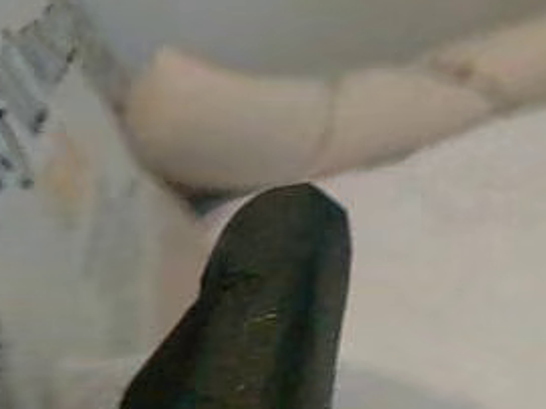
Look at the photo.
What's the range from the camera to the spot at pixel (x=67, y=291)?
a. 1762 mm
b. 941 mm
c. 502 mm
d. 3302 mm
c
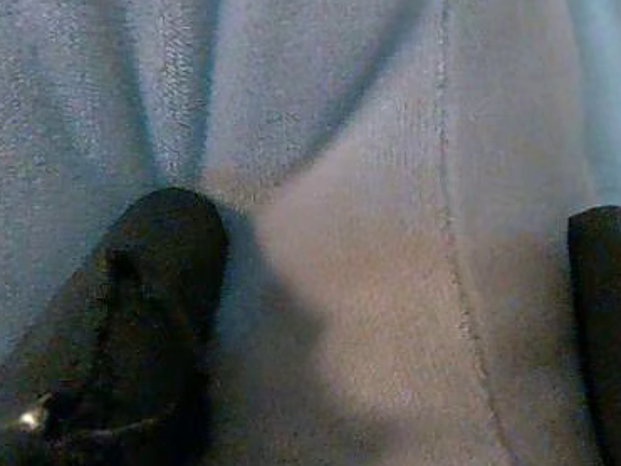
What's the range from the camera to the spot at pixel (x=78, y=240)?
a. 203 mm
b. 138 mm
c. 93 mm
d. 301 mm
c
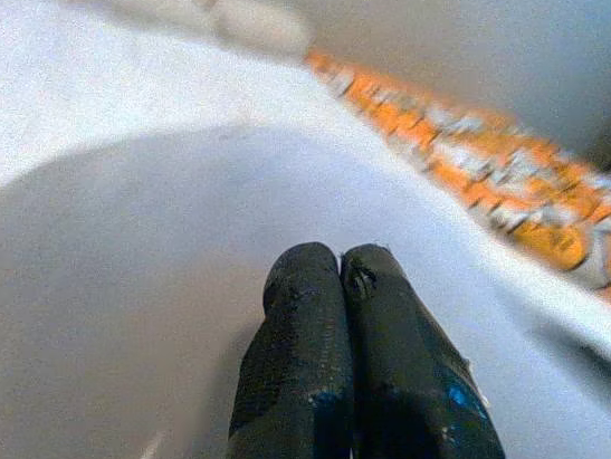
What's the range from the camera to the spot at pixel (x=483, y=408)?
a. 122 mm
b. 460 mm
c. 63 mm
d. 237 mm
c
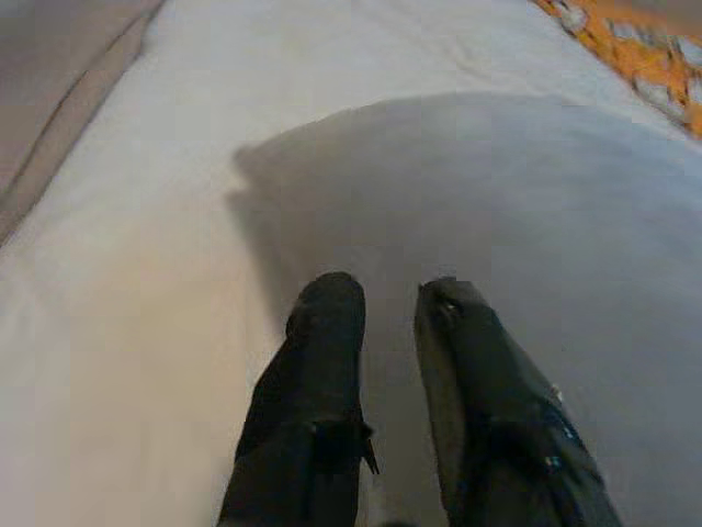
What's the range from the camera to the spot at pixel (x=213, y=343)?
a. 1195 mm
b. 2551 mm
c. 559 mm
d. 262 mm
d
